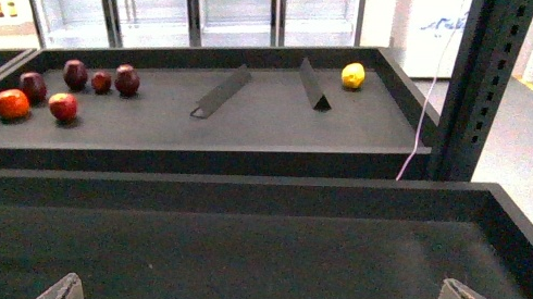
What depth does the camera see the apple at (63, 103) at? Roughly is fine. 109cm
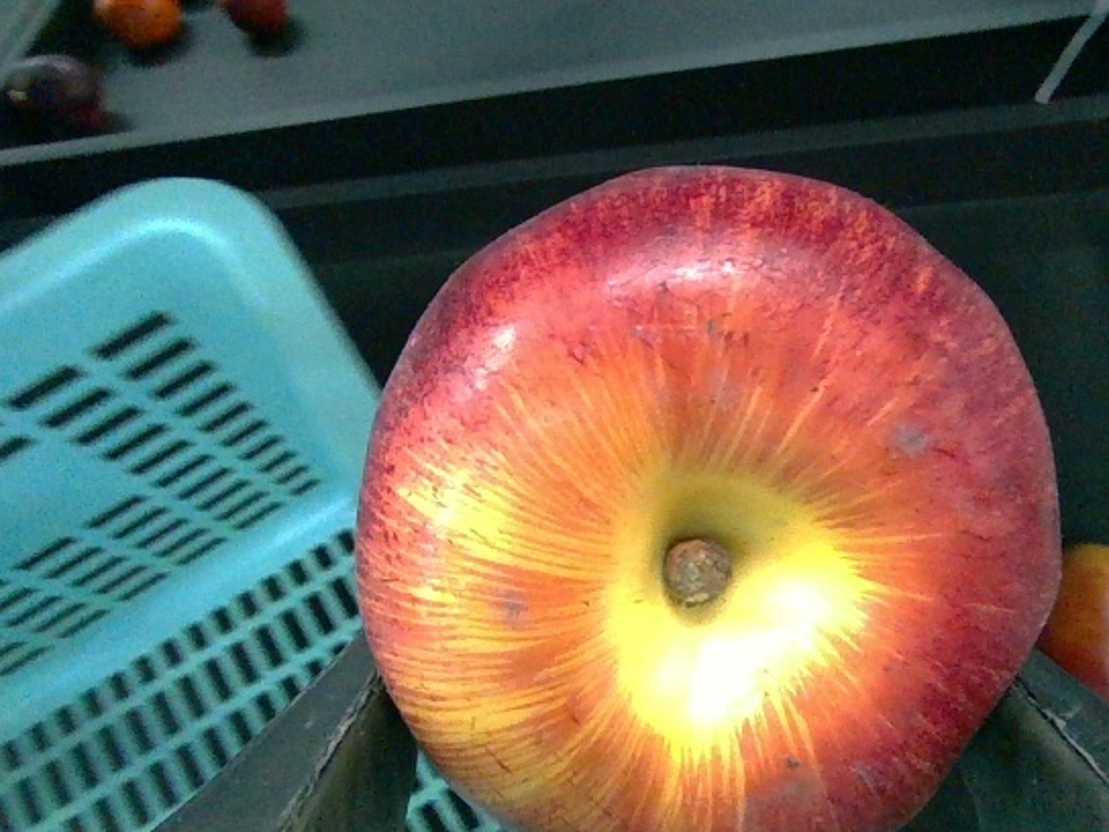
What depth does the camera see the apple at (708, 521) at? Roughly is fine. 7cm
